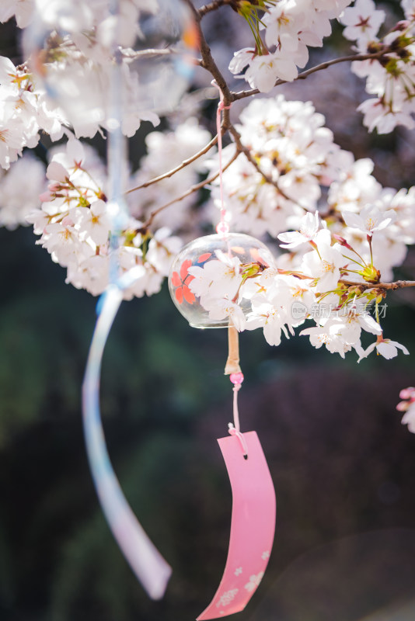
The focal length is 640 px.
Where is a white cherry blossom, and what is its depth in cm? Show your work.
Position in the image: (324, 262)
Opposite edges: (323, 229), (324, 291)
Size in pixels = √((324 − 323)² + (291 − 229)²) = 62 px
Real size ≈ 4.0 cm
Distance = focal length × real size ÷ size in pixels = 640 × 4.0 ÷ 62 = 41.3 cm
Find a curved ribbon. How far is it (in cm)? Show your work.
Position in the image: (103, 466)
Opposite edges: (108, 287), (152, 597)
Size in pixels = √((152 − 108)² + (597 − 287)²) = 313 px
Real size ≈ 16.1 cm
Distance = focal length × real size ÷ size in pixels = 640 × 16.1 ÷ 313 = 32.9 cm
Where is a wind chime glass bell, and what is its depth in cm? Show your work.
Position in the image: (200, 259)
Opposite edges: (176, 306), (250, 236)
Size in pixels = √((250 − 176)² + (306 − 236)²) = 102 px
Real size ≈ 7.6 cm
Distance = focal length × real size ÷ size in pixels = 640 × 7.6 ÷ 102 = 47.7 cm
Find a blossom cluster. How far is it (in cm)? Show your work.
Position in the image: (296, 289)
Opposite edges: (177, 279), (382, 296)
Size in pixels = √((382 − 177)² + (296 − 279)²) = 206 px
Real size ≈ 13.6 cm
Distance = focal length × real size ÷ size in pixels = 640 × 13.6 ÷ 206 = 42.3 cm
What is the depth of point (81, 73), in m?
0.40
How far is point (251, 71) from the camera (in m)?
0.46
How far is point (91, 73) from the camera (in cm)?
40.0
